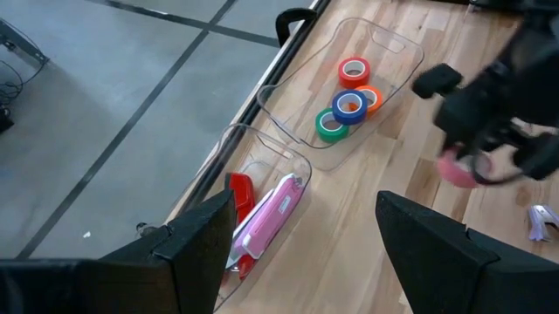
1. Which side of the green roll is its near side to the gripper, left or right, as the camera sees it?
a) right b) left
b
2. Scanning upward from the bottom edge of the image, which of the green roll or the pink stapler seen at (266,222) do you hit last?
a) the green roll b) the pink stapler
a
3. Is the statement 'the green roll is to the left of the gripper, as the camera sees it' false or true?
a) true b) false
b
